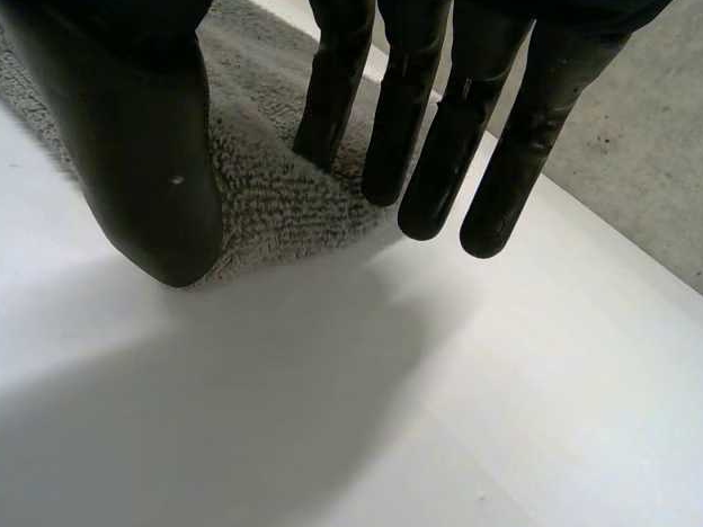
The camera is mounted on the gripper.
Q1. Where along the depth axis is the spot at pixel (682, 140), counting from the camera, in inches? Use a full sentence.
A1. In camera coordinates, the spot at pixel (682, 140) has a depth of 20.6 inches.

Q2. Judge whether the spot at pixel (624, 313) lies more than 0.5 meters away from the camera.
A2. Nope.

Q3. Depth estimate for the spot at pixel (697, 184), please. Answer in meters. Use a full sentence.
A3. The depth of the spot at pixel (697, 184) is 0.525 meters.

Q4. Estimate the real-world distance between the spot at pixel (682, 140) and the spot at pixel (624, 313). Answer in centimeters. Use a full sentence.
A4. The vector from the spot at pixel (682, 140) to the spot at pixel (624, 313) has a length of 27.7 centimeters.

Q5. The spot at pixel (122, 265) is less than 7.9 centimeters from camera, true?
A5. Nope.

